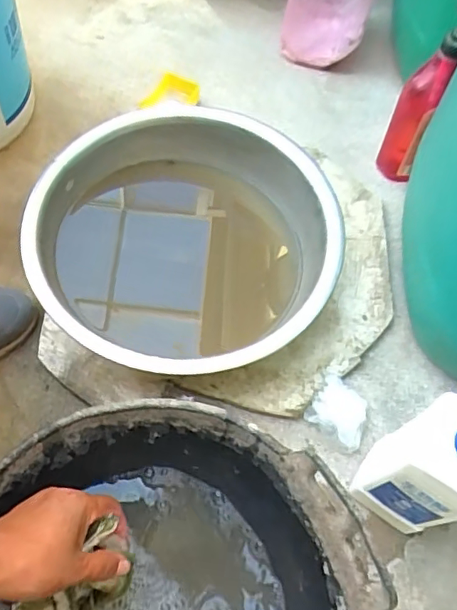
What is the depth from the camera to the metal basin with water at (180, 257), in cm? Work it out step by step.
Edges: (18, 238), (345, 238)
Real span across the line of sight ≈ 42.2 cm
Span in the image = 345 - 18 = 327 px
Focal length ≈ 530 px
Depth = focal length × real span / span in the image = 530 × 42.2 / 327 = 68.4 cm
